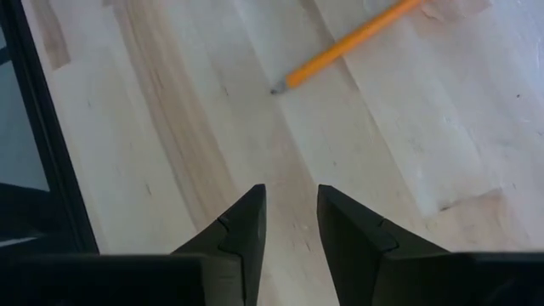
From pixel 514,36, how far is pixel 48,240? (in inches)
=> 12.1in
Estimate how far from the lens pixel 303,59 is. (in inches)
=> 6.6in
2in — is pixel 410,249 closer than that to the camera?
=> no
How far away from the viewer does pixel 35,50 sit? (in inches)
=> 7.7in
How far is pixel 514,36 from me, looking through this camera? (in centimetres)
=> 15.3cm
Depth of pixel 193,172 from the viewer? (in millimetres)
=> 170mm
